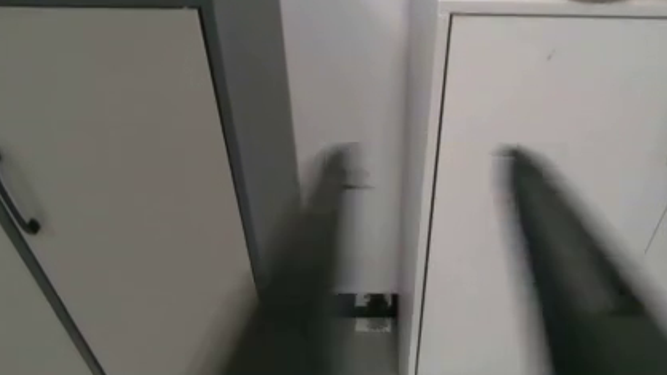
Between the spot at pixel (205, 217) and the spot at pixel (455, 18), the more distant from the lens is the spot at pixel (205, 217).
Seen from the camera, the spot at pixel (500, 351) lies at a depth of 642 mm.
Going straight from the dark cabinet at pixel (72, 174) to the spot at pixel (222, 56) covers 187 mm.
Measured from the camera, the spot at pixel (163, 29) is 386 mm away.
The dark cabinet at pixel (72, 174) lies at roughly 480 mm from the camera.
